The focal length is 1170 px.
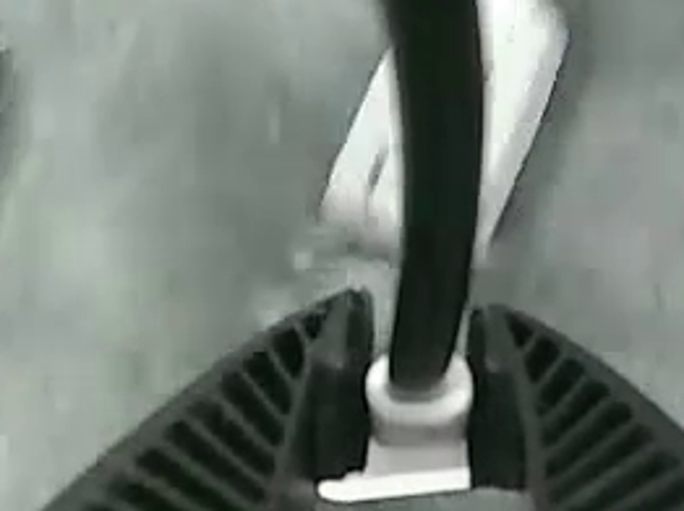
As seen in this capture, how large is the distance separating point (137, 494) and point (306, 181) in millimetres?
151

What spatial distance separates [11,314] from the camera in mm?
268

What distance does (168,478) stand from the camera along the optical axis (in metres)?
0.103

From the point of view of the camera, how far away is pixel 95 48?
26.9 centimetres

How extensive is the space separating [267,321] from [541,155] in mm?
66

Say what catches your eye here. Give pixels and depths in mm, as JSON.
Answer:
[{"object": "small white two-prong plug", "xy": [400, 418], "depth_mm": 122}, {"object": "socket", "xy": [518, 61], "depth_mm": 214}]

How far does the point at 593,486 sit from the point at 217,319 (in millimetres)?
158

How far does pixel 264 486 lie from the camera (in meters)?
0.103

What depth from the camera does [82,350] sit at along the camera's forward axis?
261mm

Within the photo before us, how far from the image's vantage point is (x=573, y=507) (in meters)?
0.098

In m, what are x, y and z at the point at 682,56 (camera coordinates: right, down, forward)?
(0.066, -0.039, 0.222)

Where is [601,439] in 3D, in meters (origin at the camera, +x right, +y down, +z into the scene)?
(0.024, 0.017, 0.109)

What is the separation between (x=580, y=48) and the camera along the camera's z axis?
22.9 centimetres

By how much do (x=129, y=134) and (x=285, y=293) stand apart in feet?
0.170

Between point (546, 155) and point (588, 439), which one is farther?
point (546, 155)

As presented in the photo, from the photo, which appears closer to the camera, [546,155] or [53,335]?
[546,155]

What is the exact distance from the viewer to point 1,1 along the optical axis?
279 mm

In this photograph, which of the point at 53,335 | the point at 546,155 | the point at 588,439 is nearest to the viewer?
the point at 588,439
